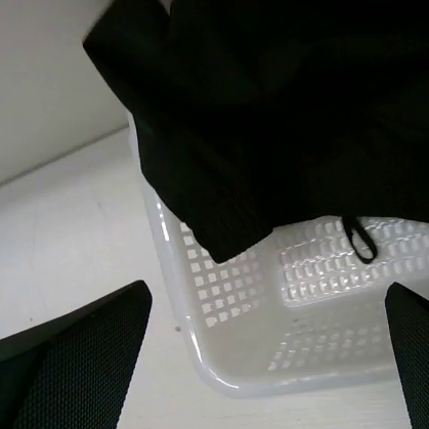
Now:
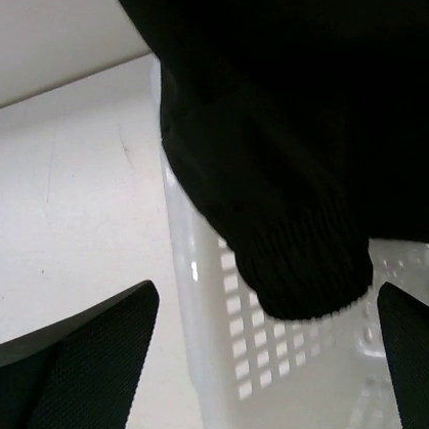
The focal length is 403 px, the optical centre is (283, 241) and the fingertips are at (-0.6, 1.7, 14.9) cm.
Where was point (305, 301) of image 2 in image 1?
[235, 242]
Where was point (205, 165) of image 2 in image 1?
[173, 173]
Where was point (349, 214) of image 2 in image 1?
[250, 189]
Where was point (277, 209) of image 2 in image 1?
[214, 190]
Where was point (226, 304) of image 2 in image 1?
[191, 266]
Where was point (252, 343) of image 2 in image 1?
[210, 292]
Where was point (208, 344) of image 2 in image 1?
[182, 290]
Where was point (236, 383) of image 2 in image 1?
[203, 316]
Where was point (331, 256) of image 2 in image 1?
[246, 212]
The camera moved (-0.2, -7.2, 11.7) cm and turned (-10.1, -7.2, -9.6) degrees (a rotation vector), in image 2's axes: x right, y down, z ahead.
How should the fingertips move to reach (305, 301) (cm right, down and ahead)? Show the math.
Match in image 1: (235, 242)
Lens distortion: small
Corrected for the turn = (235, 242) rotated by (10.1, 7.2, 9.6) degrees = (292, 167)
Disparity in y = 167 - 301 = -134 px
Pixels from centre = 167 - 241 = -74 px
Depth = (focal length · move down - pixels from centre · move ahead) / disparity = (403 · (-7.2) - (-74) · 11.7) / (-134) = (-2901.6 - (-865.8)) / (-134) = -2035.8 / (-134) = 15.2 cm
Right of the camera = (x - centre x) · depth / focal length = (305 - 283) · 15.2 / 403 = 0.8 cm
Down from the camera = (y - centre y) · depth / focal length = (301 - 241) · 15.2 / 403 = 2.3 cm
Offset = (right, down, depth) - fingertips = (0.8, 2.3, 15.2) - (-0.6, 1.7, 14.9) = (1.4, 0.6, 0.3) cm
Between the fingers? yes
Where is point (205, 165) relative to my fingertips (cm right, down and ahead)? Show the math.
Match in image 1: (173, 173)
Lens distortion: small
Corrected for the turn = (173, 173) rotated by (10.1, 7.2, 9.6) degrees = (241, 86)
Disparity in y = 86 - 165 = -79 px
Pixels from centre = 86 - 241 = -155 px
Depth = (focal length · move down - pixels from centre · move ahead) / disparity = (403 · (-7.2) - (-155) · 11.7) / (-79) = (-2901.6 - (-1813.5)) / (-79) = -1088.1 / (-79) = 13.8 cm
Right of the camera = (x - centre x) · depth / focal length = (205 - 283) · 13.8 / 403 = -2.7 cm
Down from the camera = (y - centre y) · depth / focal length = (165 - 241) · 13.8 / 403 = -2.6 cm
Offset = (right, down, depth) - fingertips = (-2.7, -2.6, 13.8) - (-0.6, 1.7, 14.9) = (-2.1, -4.3, -1.1) cm
Between the fingers? no
